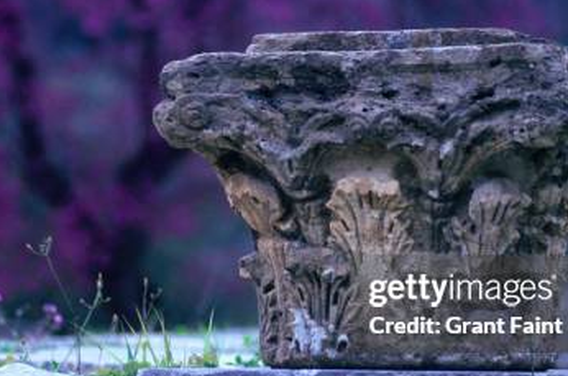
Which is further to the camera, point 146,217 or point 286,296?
point 146,217

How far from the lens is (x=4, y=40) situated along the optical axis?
36.8ft

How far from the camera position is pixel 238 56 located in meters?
4.44

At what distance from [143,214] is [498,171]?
6849mm

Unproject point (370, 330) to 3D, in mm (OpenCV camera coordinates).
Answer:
(264, 437, 4269)

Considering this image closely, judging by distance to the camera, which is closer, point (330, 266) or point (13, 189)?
point (330, 266)

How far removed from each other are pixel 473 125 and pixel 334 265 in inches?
24.0

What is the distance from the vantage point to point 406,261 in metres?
4.32

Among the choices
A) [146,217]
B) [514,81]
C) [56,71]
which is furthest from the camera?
[56,71]

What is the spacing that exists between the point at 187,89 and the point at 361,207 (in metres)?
0.68

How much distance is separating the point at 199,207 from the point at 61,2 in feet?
7.04

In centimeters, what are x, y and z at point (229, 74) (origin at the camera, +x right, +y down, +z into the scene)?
(-18, -36, 445)

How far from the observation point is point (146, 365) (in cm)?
497

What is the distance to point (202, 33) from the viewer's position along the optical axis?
1109 centimetres

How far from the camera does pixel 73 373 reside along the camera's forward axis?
4911 mm

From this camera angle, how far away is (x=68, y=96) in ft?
40.4

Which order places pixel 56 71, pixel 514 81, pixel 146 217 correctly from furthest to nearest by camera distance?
pixel 56 71, pixel 146 217, pixel 514 81

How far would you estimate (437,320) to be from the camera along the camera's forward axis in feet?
14.0

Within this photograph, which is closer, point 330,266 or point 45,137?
point 330,266

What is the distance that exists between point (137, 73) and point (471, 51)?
7539mm

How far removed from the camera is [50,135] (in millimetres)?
11695

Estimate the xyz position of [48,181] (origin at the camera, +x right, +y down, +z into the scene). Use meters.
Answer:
(-1.90, -0.05, 11.18)

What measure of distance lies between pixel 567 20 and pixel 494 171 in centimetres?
1125
